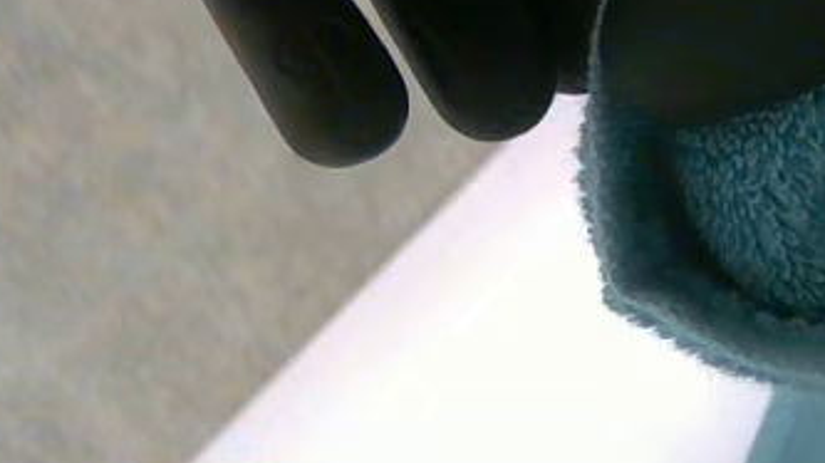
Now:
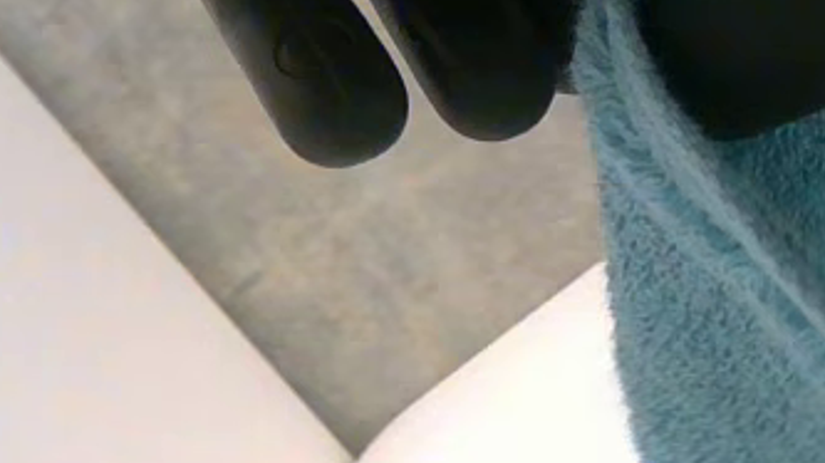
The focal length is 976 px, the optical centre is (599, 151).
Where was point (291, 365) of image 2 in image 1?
out of view
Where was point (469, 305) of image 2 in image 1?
[134, 459]
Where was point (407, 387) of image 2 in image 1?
out of view
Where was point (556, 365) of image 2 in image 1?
out of view
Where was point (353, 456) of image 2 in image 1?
out of view
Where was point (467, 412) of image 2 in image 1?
out of view
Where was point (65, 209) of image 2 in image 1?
out of view
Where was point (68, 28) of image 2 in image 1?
out of view
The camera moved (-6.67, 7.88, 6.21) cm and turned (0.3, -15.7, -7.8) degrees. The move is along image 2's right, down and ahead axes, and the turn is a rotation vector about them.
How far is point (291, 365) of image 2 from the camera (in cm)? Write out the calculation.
Same point in image 1: out of view, so can't triangulate
Depth ≈ 67.6 cm
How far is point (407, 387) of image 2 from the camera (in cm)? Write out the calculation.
Same point in image 1: out of view, so can't triangulate
Depth ≈ 68.5 cm
